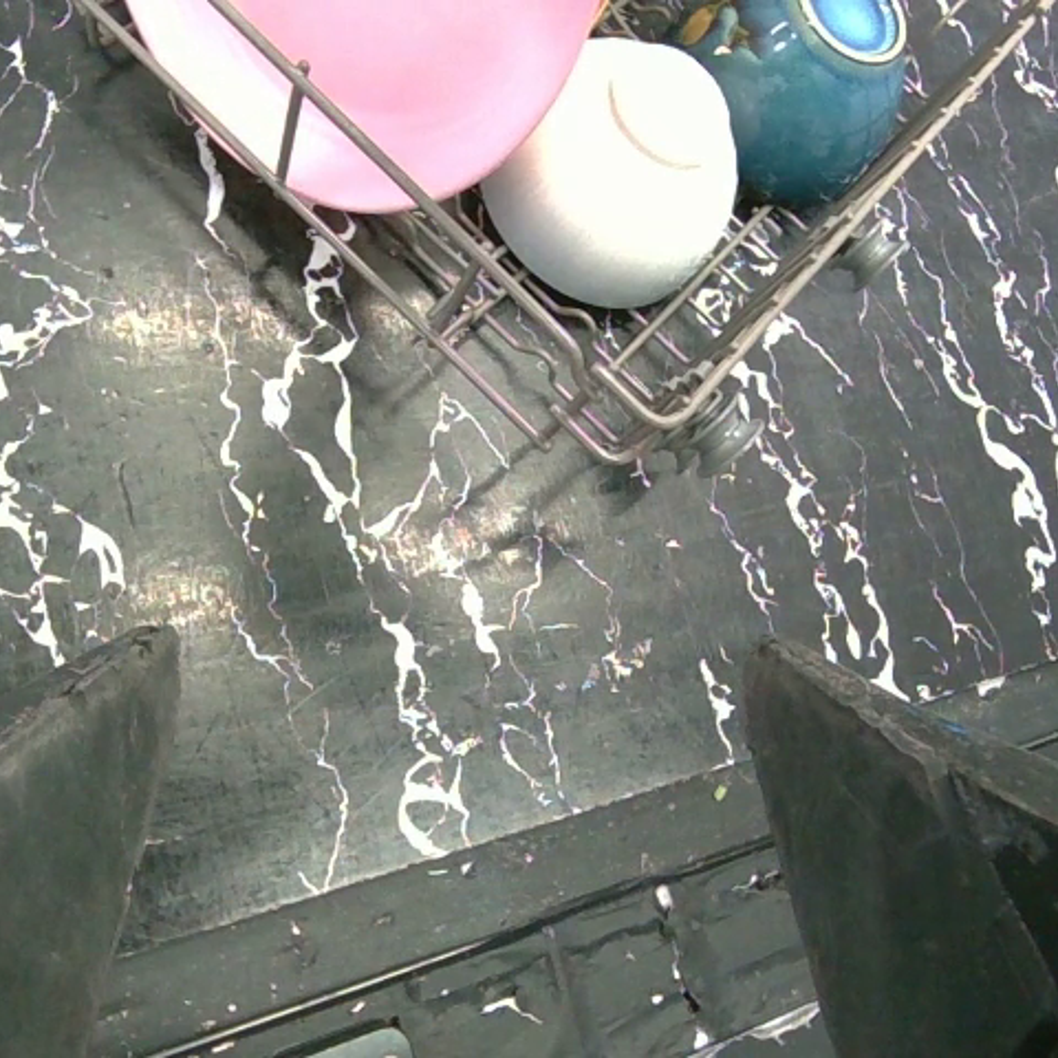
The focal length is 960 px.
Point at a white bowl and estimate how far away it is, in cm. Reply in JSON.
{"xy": [609, 197], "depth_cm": 37.8}
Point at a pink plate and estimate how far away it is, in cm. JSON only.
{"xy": [439, 71], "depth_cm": 34.8}
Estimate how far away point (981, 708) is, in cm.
45.4
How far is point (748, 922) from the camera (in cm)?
38.7
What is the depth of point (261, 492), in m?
0.367
